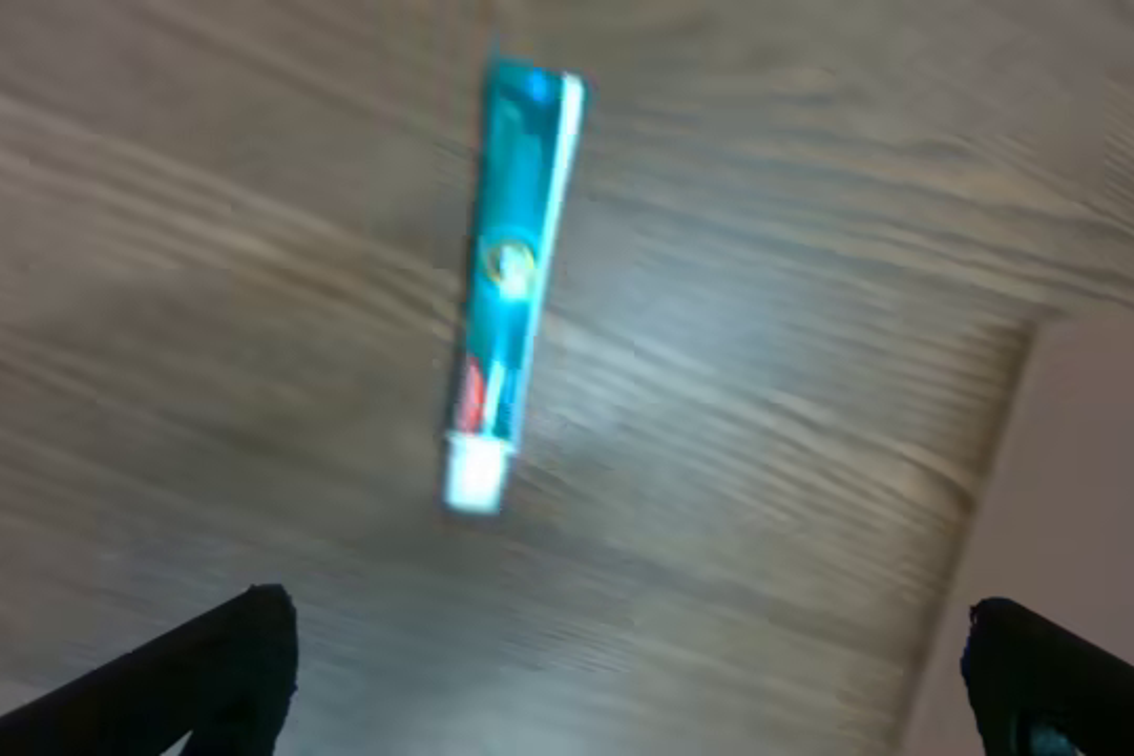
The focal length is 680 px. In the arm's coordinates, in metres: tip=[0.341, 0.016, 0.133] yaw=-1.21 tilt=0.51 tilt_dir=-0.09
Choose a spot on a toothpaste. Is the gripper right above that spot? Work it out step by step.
Toothpaste: pixel (513, 274)
Where the gripper would land: (533, 478)
Error right in the image ~ -0.009 m
Error up in the image ~ 0.067 m
Image right, in the arm's axes = (cos(yaw), sin(yaw)) = (cos(-1.21), sin(-1.21)) = (0.353, -0.936)
Image up, in the arm's axes = (-sin(yaw), cos(yaw)) = (0.936, 0.353)
Move = error right * image right + error up * image up = -0.009 * (0.353, -0.936) + 0.067 * (0.936, 0.353) = (0.060, 0.032) m
New position = tip + move = (0.341, 0.016) + (0.060, 0.032) = (0.401, 0.048) m
Distance to move = sqrt(0.060**2 + 0.032**2) = 0.068 m
Lined up (within 0.02 m)? 0.068 >= 0.02, so no
